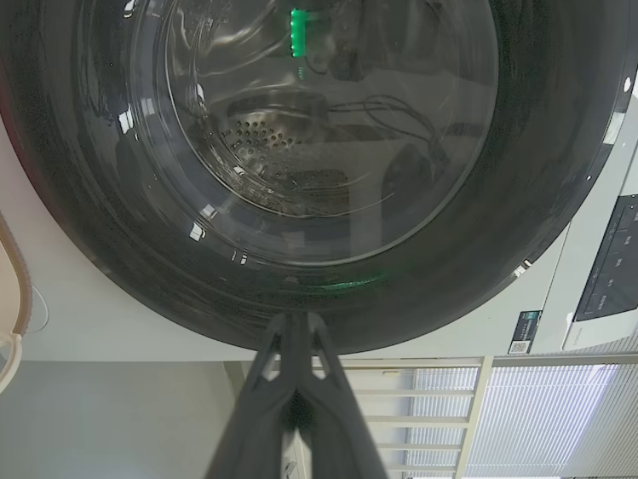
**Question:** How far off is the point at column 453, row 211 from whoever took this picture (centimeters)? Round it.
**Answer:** 39 cm

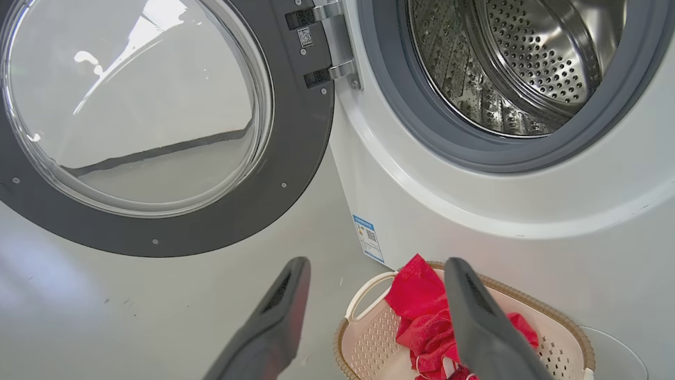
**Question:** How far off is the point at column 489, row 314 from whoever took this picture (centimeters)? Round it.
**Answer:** 8 cm

